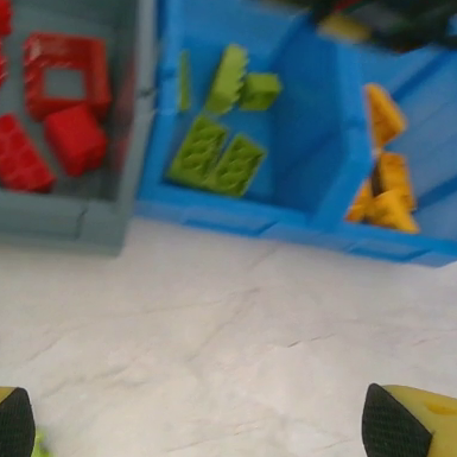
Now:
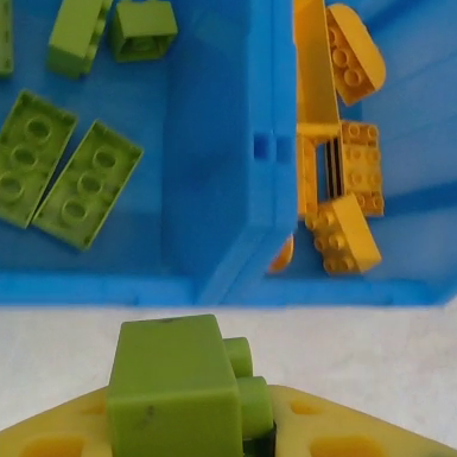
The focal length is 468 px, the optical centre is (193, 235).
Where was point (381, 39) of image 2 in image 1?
[400, 104]
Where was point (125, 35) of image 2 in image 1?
[252, 91]
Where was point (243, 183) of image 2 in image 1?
[344, 139]
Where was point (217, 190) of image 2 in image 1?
[324, 154]
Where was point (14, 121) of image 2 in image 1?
[195, 130]
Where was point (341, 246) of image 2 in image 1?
[390, 220]
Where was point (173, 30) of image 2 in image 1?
[279, 89]
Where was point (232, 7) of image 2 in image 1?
[324, 66]
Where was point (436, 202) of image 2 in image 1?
[449, 190]
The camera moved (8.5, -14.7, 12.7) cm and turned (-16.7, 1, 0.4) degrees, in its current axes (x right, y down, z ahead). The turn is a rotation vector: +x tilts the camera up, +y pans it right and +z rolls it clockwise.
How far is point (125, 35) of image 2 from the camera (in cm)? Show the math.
Same point in image 1: (252, 91)
Lens distortion: small
Corrected for the turn = (252, 91) rotated by (16.7, -1, -0.4) degrees = (250, -78)
Parallax in x = 250 − 125 = 125 px
Pixels from centre = 250 − 193 = 57 px
Depth = (focal length × move right − pixels from centre × move ahead) ÷ parallax = (468 × 8.5 − 57 × 12.7) ÷ 125 = (3978 − 723.9) ÷ 125 = 3254.1 ÷ 125 = 26.0 cm
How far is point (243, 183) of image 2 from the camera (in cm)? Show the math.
Same point in image 1: (344, 139)
Lens distortion: small
Corrected for the turn = (344, 139) rotated by (16.7, -1, -0.4) degrees = (350, -17)
Parallax in y = -17 − 183 = -200 px
Pixels from centre = -17 − 235 = -252 px
Depth = (focal length × move down − pixels from centre × move ahead) ÷ parallax = (468 × (-14.7) − (-252) × 12.7) ÷ (-200) = (-6879.6 − (-3200.4)) ÷ (-200) = -3679.2 ÷ (-200) = 18.4 cm
